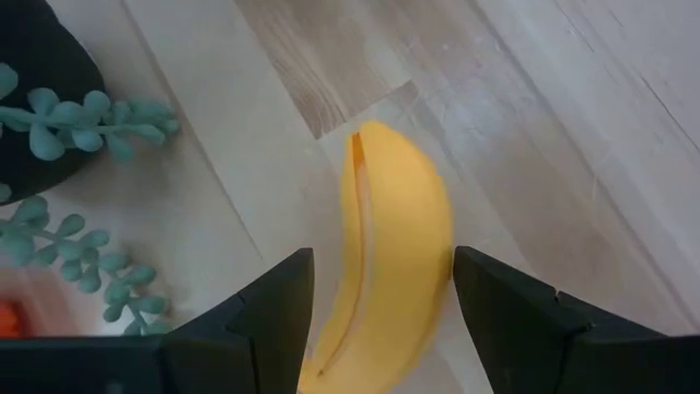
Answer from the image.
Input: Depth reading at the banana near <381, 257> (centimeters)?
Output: 11.0 centimeters.
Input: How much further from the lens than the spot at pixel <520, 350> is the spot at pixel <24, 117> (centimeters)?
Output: 2.9 centimeters.
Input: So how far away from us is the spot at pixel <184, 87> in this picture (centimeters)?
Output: 15.5 centimeters.
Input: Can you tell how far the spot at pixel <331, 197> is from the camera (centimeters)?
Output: 14.1 centimeters.
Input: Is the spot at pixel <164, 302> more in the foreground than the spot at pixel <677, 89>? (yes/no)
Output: No.
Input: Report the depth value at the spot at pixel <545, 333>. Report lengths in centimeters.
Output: 6.3 centimeters.
